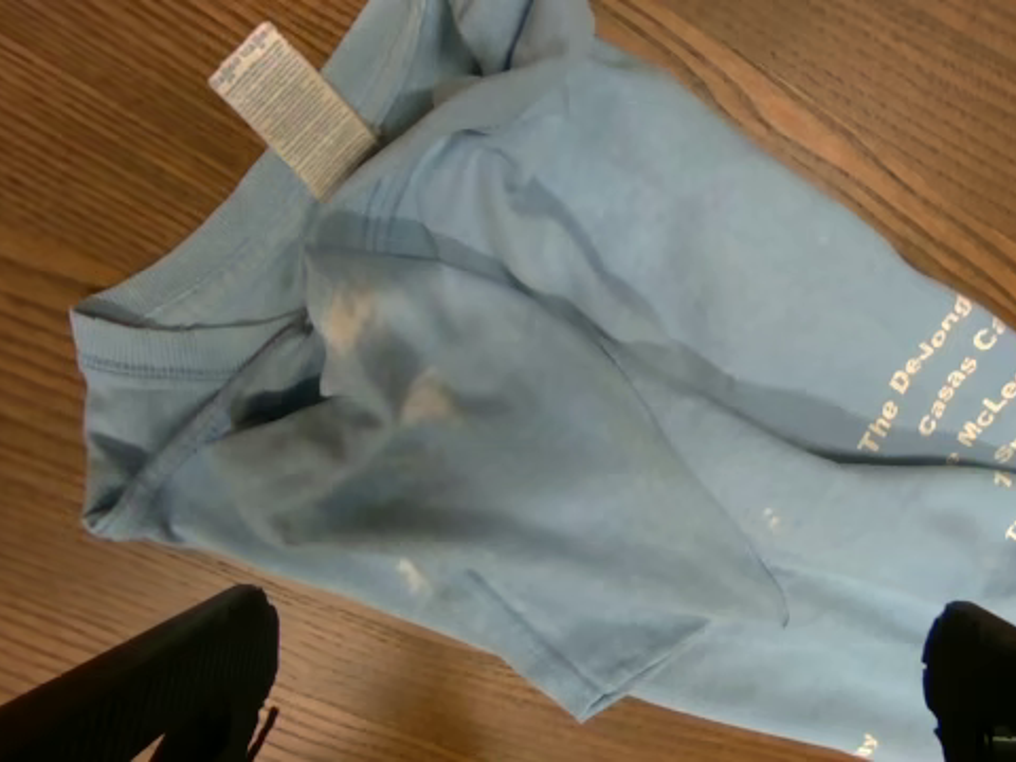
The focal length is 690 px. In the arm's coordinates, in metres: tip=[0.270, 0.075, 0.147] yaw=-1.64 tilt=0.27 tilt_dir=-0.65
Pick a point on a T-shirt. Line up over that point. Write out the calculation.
T-shirt: at (553, 392)
Going straight down, the gripper lands at: (538, 376)
Gap right in the image: about 0.005 m
Gap up in the image: about -0.007 m
Image right, in the arm's axes = (cos(yaw), sin(yaw)) = (cos(-1.64), sin(-1.64)) = (-0.069, -0.998)
Image up, in the arm's axes = (-sin(yaw), cos(yaw)) = (0.998, -0.069)
Move = gap right * image right + gap up * image up = 0.005 * (-0.069, -0.998) + (-0.007) * (0.998, -0.069) = (-0.007, -0.005) m
Goal = tip + move = (0.270, 0.075) + (-0.007, -0.005) = (0.263, 0.070) m
Length of the move = sqrt((-0.007)^2 + (-0.005)^2) = 0.009 m
Lined up to begin with (within 0.02 m)? 0.009 < 0.02, so yes
